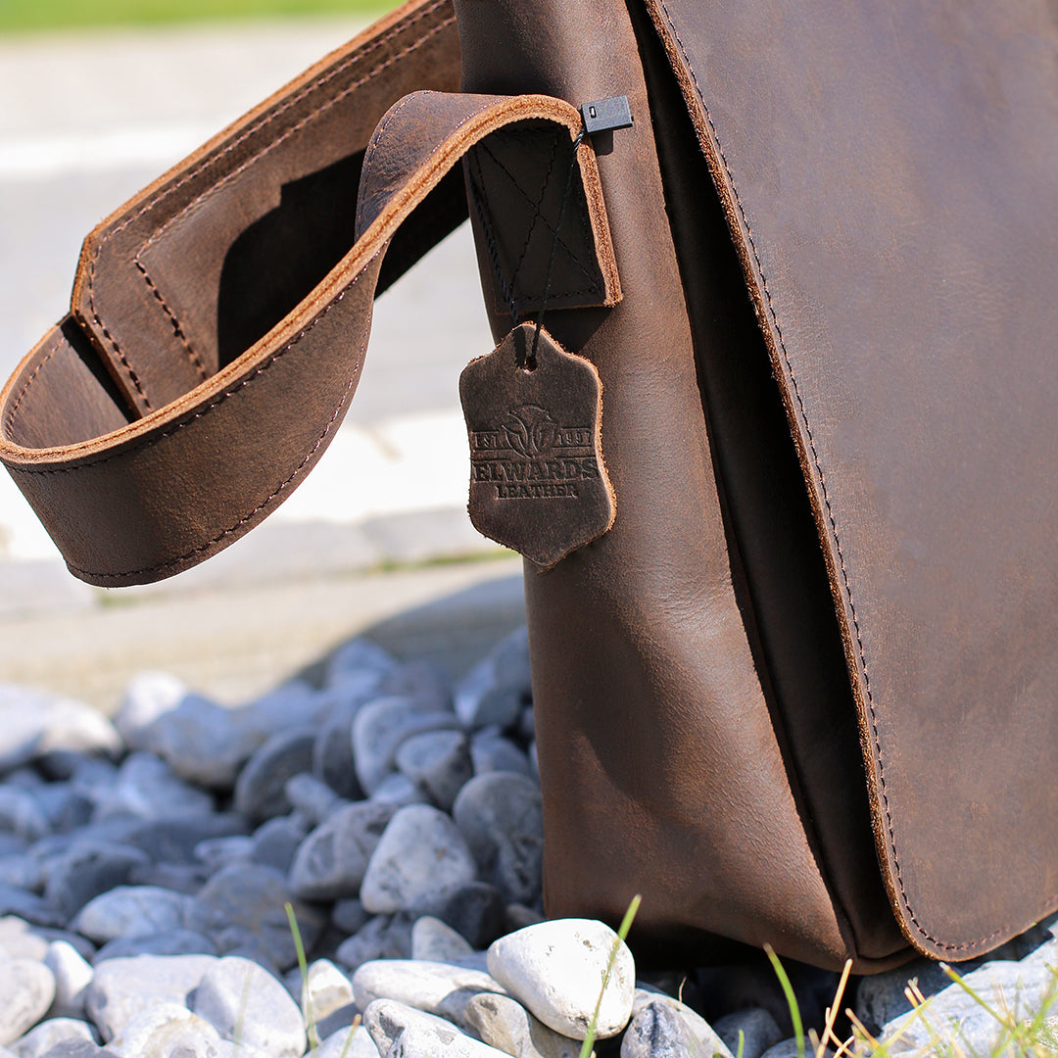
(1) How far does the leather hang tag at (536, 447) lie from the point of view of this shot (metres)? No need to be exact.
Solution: around 0.54 metres
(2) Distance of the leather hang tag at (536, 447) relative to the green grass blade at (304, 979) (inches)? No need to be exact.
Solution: around 7 inches
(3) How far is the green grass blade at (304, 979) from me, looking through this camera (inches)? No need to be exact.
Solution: around 22 inches
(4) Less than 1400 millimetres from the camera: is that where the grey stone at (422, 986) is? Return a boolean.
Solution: true
